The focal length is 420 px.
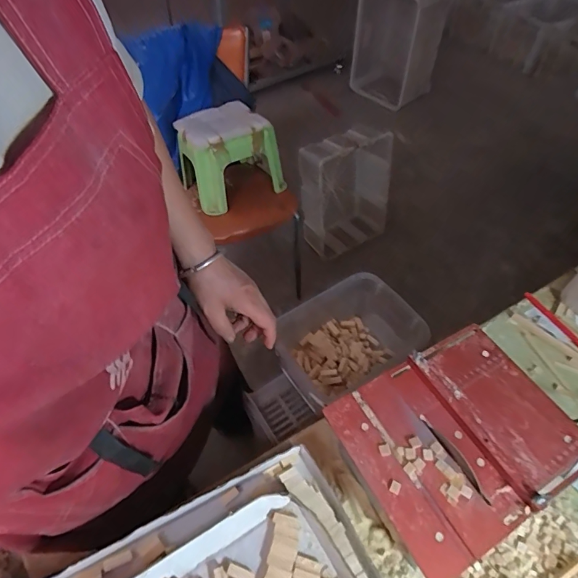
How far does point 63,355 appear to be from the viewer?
0.842ft

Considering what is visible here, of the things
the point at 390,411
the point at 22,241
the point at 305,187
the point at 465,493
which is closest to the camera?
the point at 22,241

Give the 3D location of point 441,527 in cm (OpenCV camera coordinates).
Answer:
(15.0, 23.4, 40.9)

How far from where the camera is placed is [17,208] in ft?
0.686

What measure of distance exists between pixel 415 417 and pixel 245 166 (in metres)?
1.137

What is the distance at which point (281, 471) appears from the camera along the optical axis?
533 millimetres

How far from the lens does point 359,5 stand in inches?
79.85

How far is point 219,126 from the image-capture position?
1181 millimetres

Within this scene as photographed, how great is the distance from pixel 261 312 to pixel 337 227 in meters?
1.266

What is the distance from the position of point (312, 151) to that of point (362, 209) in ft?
1.412

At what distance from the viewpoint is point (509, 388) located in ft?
1.606

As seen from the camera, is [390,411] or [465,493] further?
[390,411]

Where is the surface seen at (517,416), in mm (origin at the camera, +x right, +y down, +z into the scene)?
(259, 144, 471)

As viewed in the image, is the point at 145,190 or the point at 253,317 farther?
the point at 253,317

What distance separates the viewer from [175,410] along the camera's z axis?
1.446 feet

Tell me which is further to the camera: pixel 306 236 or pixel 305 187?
pixel 306 236

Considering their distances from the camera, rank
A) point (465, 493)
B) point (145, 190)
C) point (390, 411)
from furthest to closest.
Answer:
point (390, 411) > point (465, 493) > point (145, 190)

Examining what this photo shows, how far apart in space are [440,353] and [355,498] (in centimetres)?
21.3

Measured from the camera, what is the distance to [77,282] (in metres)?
0.255

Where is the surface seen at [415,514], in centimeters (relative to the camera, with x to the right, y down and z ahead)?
(12.6, 22.5, 41.6)

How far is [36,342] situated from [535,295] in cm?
74.2

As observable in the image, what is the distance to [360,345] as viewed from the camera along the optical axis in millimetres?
771

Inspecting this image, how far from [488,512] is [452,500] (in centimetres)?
3.5
